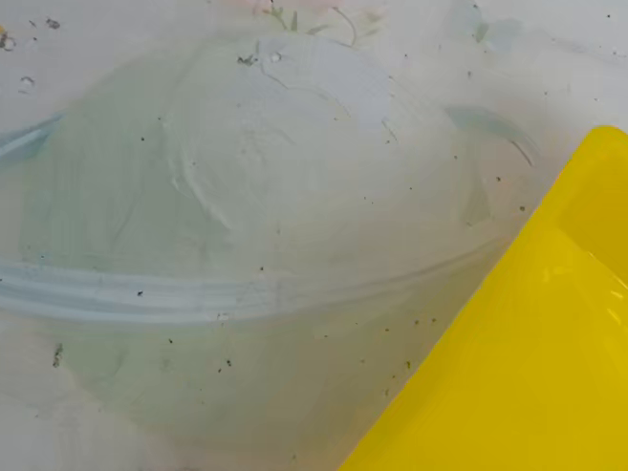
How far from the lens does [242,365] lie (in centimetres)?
28.1

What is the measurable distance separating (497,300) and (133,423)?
0.463ft

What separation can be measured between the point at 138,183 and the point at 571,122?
0.214 metres

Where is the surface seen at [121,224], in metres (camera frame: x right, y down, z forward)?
(-0.072, -0.004, 0.303)

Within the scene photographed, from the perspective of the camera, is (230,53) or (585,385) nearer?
(585,385)

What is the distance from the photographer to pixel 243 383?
27.8 centimetres

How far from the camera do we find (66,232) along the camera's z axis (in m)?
0.301

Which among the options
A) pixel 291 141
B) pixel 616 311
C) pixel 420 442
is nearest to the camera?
pixel 420 442

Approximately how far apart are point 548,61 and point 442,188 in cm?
10.9

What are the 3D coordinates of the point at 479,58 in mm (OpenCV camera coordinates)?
(91, -93, 350)

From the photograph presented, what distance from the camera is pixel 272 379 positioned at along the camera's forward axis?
0.913 ft

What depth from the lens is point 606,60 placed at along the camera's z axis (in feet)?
1.173

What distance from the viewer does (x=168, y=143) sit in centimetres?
31.9

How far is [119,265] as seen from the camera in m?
0.297

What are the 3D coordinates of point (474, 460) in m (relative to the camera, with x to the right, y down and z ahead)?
(0.066, 0.088, 0.263)

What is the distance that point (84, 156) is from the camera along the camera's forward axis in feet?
1.032

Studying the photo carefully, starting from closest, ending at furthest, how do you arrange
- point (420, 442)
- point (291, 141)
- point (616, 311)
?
point (420, 442), point (616, 311), point (291, 141)

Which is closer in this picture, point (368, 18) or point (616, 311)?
point (616, 311)

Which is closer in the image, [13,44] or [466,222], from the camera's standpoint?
[466,222]

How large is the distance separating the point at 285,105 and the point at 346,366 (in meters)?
0.123

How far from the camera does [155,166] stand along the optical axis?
314 mm

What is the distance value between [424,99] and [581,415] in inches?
6.66

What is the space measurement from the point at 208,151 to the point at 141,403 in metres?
0.105
